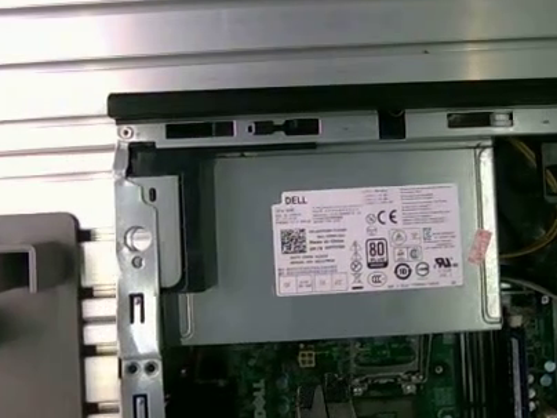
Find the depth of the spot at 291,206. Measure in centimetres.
22.4 cm

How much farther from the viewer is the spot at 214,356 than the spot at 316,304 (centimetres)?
10.2 cm

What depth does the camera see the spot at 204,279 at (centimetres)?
21.9 cm

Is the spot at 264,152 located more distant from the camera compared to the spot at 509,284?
No

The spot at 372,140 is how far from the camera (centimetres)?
21.6 cm

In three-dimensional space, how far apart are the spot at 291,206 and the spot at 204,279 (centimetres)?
4.6 cm

